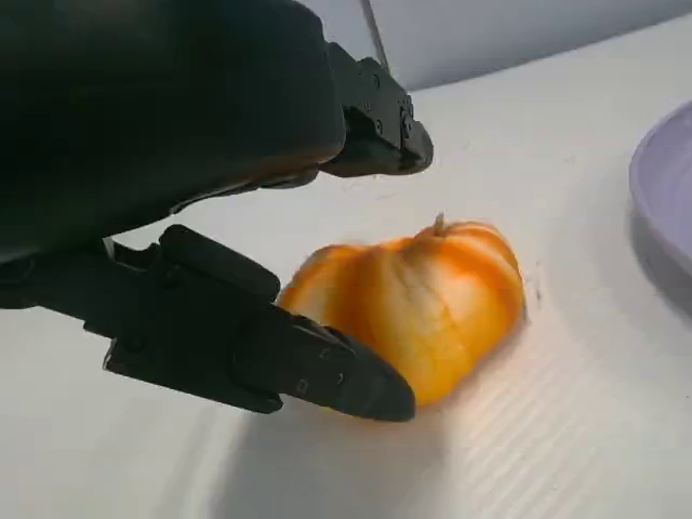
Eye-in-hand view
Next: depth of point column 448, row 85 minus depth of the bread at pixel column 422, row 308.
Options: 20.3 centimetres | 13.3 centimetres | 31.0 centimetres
31.0 centimetres

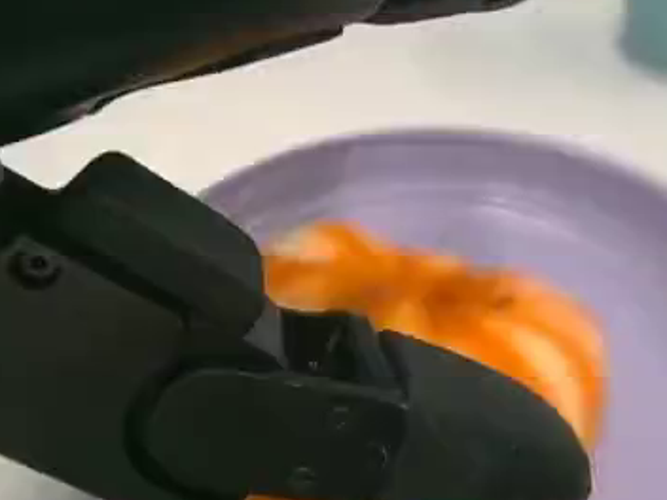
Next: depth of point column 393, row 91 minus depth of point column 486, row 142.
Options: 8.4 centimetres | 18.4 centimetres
8.4 centimetres

